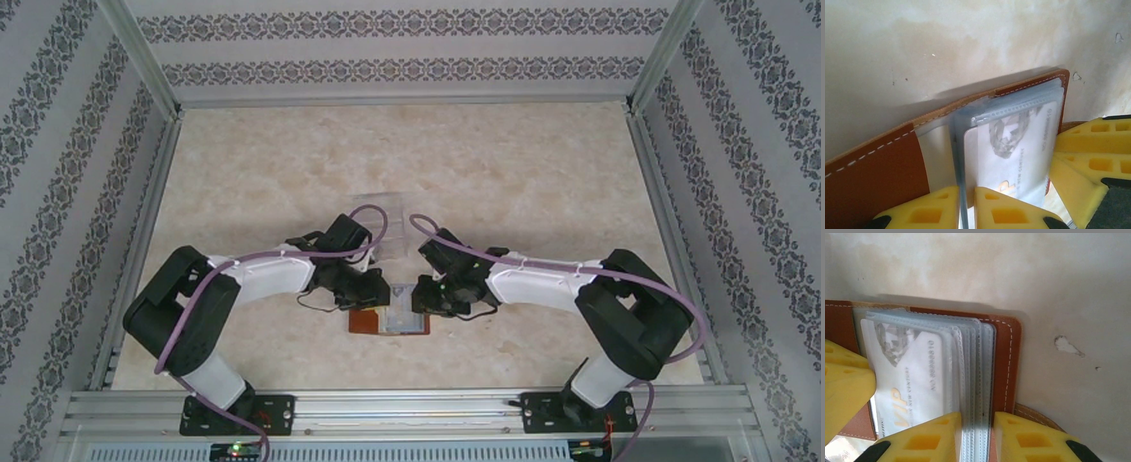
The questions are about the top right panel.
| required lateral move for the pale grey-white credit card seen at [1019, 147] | Right. |
